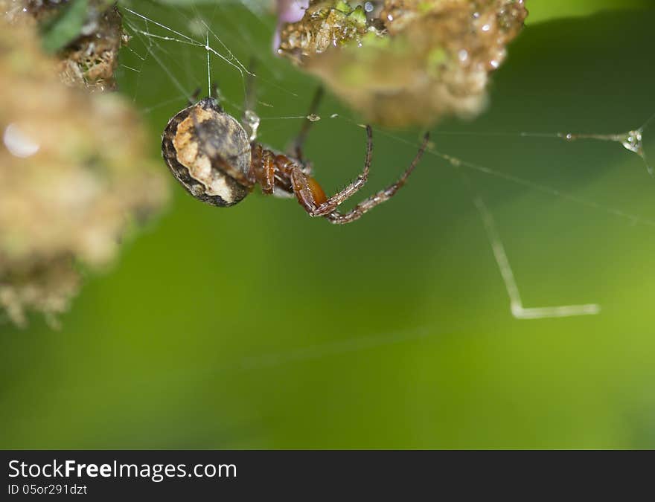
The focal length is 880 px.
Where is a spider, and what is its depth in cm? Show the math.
Position in the image: (251, 163)
Edges: (161, 141), (391, 195)
Apparent size = sqrt((391 - 161)^2 + (195 - 141)^2) = 236 px
True size ≈ 1.5 cm
Depth = focal length * true size / apparent size = 880 * 1.5 / 236 = 5.6 cm
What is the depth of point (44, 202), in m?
0.032
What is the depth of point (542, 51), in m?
0.055
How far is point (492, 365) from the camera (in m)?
0.063
